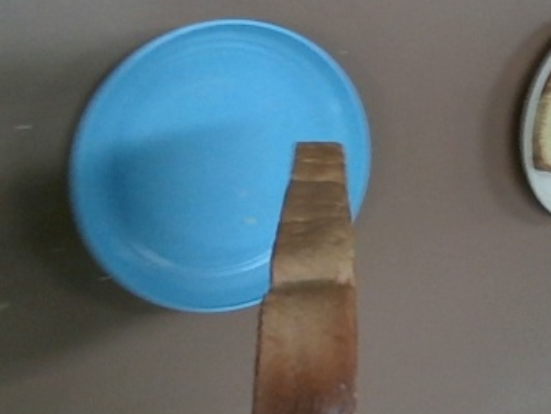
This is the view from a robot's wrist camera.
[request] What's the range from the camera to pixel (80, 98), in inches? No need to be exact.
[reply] 16 inches.
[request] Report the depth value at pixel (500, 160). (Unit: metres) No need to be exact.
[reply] 0.54 metres.
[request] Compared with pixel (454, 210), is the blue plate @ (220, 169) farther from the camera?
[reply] No.
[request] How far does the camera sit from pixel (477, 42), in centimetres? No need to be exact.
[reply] 49 centimetres.
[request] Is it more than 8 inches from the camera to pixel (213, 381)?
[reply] Yes.
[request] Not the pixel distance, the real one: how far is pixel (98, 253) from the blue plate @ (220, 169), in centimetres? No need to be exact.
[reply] 10 centimetres.
